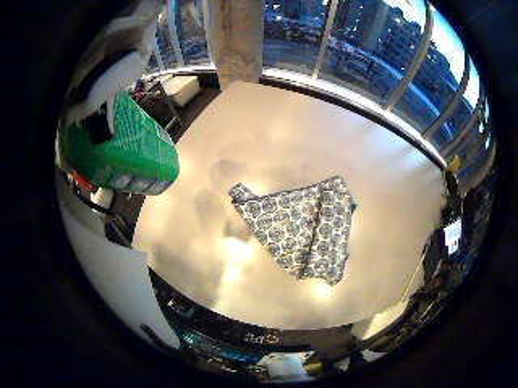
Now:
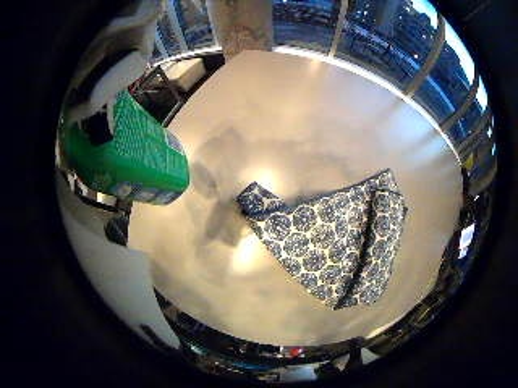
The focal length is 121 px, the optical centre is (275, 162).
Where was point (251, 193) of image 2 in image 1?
[237, 189]
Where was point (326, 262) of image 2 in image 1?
[284, 235]
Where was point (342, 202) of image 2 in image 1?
[296, 197]
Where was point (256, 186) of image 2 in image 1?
[241, 185]
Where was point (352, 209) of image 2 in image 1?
[305, 202]
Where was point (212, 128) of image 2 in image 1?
[212, 148]
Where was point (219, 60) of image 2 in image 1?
[213, 79]
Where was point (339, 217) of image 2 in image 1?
[293, 206]
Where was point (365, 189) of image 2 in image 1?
[316, 190]
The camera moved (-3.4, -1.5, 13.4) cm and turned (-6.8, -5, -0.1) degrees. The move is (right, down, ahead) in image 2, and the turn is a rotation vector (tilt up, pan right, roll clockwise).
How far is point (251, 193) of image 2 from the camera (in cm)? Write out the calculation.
Same point in image 1: (237, 189)
Lens distortion: small
With the camera's turn undone = (237, 189) rotated by (6.8, 5, 0.1) degrees = (249, 174)
Shift in y = 174 − 193 = -19 px
Pixels from centre = 174 − 162 = 12 px
Depth = (focal length × move down − pixels from centre × move ahead) ÷ shift = (121 × (-1.5) − 12 × 13.4) ÷ (-19) = (-181.5 − 160.8) ÷ (-19) = -342.3 ÷ (-19) = 18.0 cm
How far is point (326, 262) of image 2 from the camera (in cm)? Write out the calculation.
Same point in image 1: (284, 235)
Lens distortion: too large to triangulate
Depth ≈ 14.8 cm
